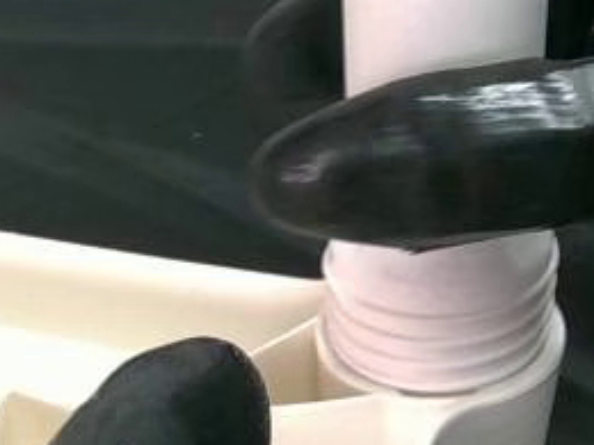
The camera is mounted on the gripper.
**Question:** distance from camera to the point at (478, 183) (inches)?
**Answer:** 5.2 inches.

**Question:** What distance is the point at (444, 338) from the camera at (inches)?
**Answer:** 6.9 inches.

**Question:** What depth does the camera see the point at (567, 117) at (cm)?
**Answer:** 13.3 centimetres.

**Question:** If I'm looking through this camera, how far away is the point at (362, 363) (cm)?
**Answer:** 18.2 centimetres.

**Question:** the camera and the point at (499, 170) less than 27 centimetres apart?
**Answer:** Yep.

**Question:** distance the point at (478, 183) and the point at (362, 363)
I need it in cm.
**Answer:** 6.1 centimetres.

